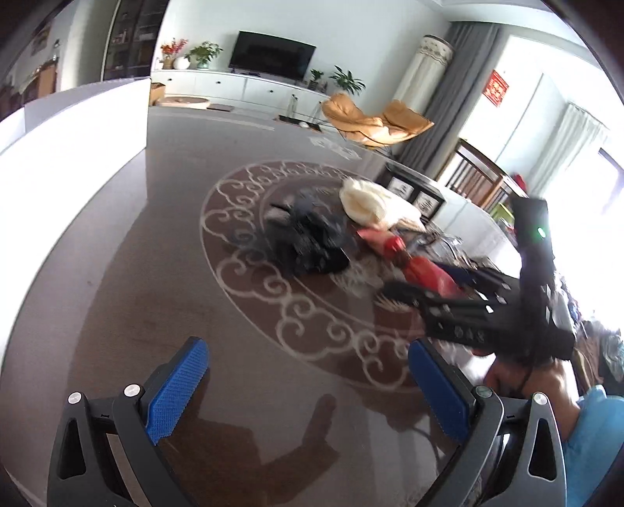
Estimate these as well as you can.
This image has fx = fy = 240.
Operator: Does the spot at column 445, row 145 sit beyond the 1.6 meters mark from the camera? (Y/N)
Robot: Y
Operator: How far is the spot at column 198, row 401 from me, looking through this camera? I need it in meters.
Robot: 0.104 meters
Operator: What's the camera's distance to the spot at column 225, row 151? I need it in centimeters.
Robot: 28.7 centimeters
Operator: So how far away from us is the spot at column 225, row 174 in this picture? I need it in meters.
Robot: 0.248 meters
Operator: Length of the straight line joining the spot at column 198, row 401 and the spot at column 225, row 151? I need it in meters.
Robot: 0.300 meters
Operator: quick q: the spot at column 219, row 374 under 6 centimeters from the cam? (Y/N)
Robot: N
